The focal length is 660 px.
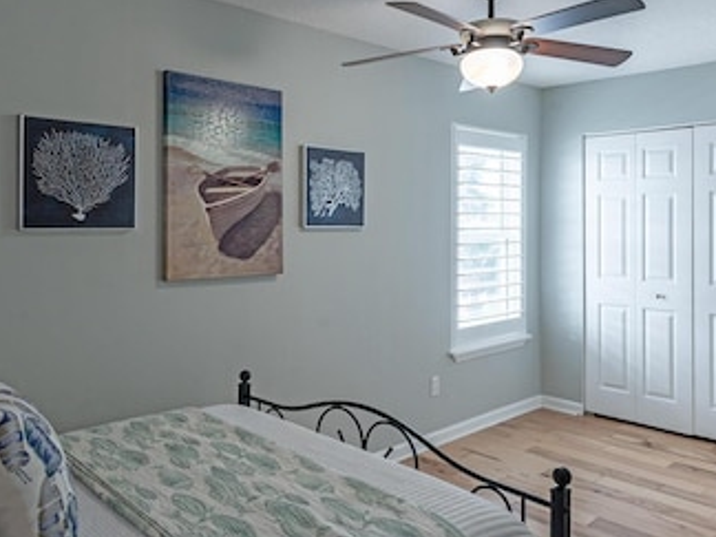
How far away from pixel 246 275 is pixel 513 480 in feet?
6.23

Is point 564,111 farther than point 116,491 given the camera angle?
Yes

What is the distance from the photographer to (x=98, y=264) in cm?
282

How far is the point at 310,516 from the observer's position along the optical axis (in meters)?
1.77

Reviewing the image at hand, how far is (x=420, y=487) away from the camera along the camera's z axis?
77.1 inches

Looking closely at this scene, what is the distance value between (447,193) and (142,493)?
2.93 metres

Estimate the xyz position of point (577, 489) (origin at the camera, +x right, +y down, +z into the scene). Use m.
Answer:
(1.22, 1.21, 3.65)

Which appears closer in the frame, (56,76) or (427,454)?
(56,76)

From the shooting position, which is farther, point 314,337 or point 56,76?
point 314,337

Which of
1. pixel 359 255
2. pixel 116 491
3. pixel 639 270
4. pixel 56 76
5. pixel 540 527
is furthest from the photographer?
pixel 639 270

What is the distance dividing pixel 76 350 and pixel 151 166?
839mm

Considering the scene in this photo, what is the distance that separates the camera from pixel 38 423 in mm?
1699

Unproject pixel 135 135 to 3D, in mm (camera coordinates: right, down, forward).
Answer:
(-961, -582, 2881)

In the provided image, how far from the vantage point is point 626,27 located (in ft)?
11.4

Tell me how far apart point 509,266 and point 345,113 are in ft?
6.23

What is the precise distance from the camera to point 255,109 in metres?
3.27

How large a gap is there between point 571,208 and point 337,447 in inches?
132

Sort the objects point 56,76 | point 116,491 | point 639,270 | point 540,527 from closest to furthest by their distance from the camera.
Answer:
point 116,491, point 56,76, point 540,527, point 639,270

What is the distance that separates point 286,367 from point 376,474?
1.49 m

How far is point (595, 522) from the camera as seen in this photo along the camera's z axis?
322 cm

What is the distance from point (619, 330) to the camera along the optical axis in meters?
4.80

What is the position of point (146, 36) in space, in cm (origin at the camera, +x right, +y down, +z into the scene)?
(-93, -103, 291)

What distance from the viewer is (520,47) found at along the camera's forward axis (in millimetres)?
2682
